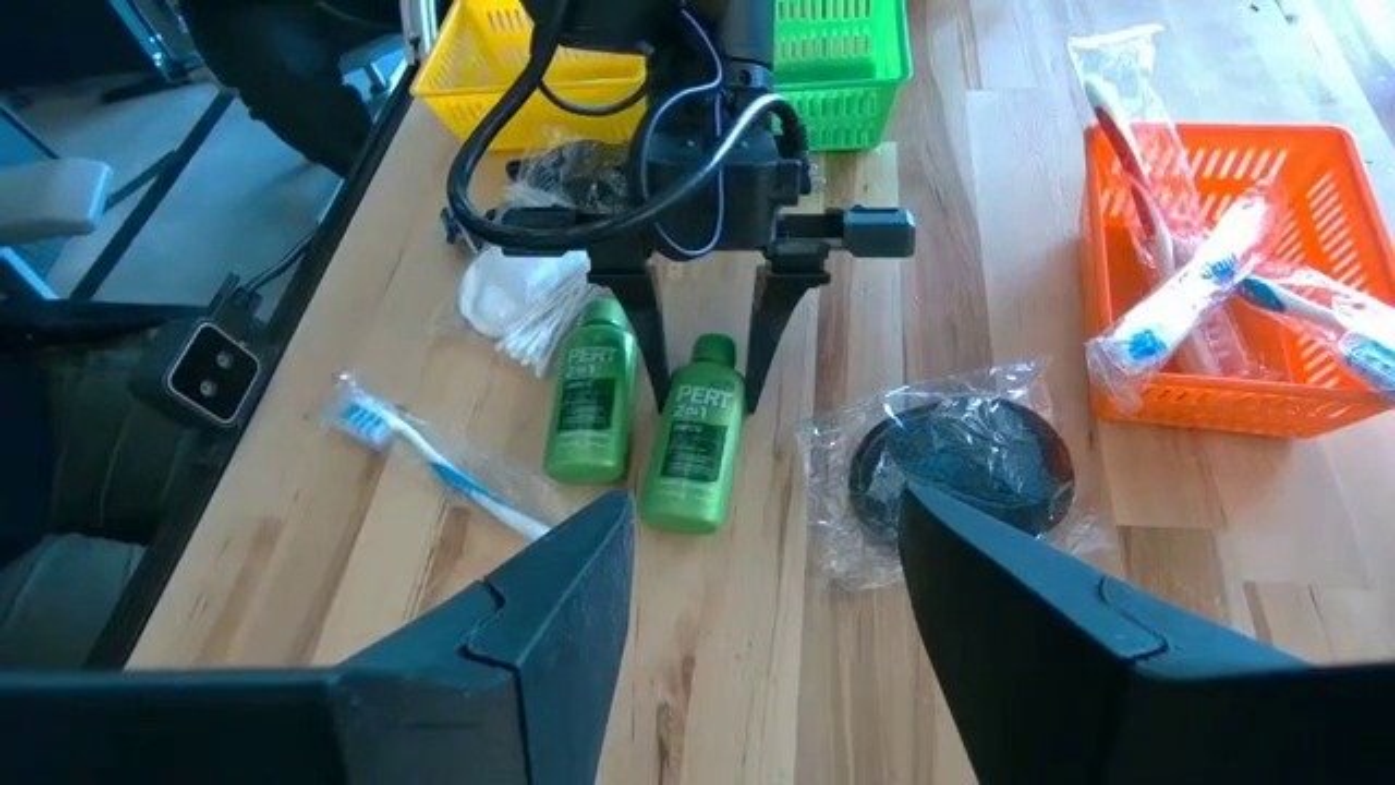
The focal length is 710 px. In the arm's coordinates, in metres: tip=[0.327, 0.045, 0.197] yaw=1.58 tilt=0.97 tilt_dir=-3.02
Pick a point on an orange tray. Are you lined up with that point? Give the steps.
Orange tray: pixel (1300, 404)
Going straight down, the gripper lands at: (822, 729)
Error right in the image ≈ 0.197 m
Error up in the image ≈ 0.104 m
Image right, in the arm's axes = (cos(yaw), sin(yaw)) = (cos(1.58), sin(1.58)) = (-0.009, 1.000)
Image up, in the arm's axes = (-sin(yaw), cos(yaw)) = (-1.000, -0.009)
Move = error right × image right + error up × image up = 0.197 × (-0.009, 1.000) + 0.104 × (-1.000, -0.009) = (-0.106, 0.196) m
New position = tip + move = (0.327, 0.045) + (-0.106, 0.196) = (0.221, 0.241) m
Distance to move = √((-0.106)² + 0.196²) = 0.223 m
Lined up (within 0.02 m)? 0.223 ≥ 0.02, so no
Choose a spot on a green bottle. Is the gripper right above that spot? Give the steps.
Green bottle: pixel (685, 498)
Going straight down, the gripper lands at: (822, 729)
Error right in the image ≈ -0.051 m
Error up in the image ≈ 0.090 m
Image right, in the arm's axes = (cos(yaw), sin(yaw)) = (cos(1.58), sin(1.58)) = (-0.009, 1.000)
Image up, in the arm's axes = (-sin(yaw), cos(yaw)) = (-1.000, -0.009)
Move = error right × image right + error up × image up = -0.051 × (-0.009, 1.000) + 0.090 × (-1.000, -0.009) = (-0.090, -0.052) m
New position = tip + move = (0.327, 0.045) + (-0.090, -0.052) = (0.237, -0.007) m
Distance to move = √((-0.090)² + (-0.052)²) = 0.104 m
Lined up (within 0.02 m)? 0.104 ≥ 0.02, so no
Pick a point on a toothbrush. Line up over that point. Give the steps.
Toothbrush: pixel (365, 417)
Going straight down, the gripper lands at: (822, 729)
Error right in the image ≈ -0.223 m
Error up in the image ≈ 0.149 m
Image right, in the arm's axes = (cos(yaw), sin(yaw)) = (cos(1.58), sin(1.58)) = (-0.009, 1.000)
Image up, in the arm's axes = (-sin(yaw), cos(yaw)) = (-1.000, -0.009)
Move = error right × image right + error up × image up = -0.223 × (-0.009, 1.000) + 0.149 × (-1.000, -0.009) = (-0.147, -0.224) m
New position = tip + move = (0.327, 0.045) + (-0.147, -0.224) = (0.180, -0.179) m
Distance to move = √((-0.147)² + (-0.224)²) = 0.268 m
Lined up to begin with (within 0.02 m)? 0.268 ≥ 0.02, so no
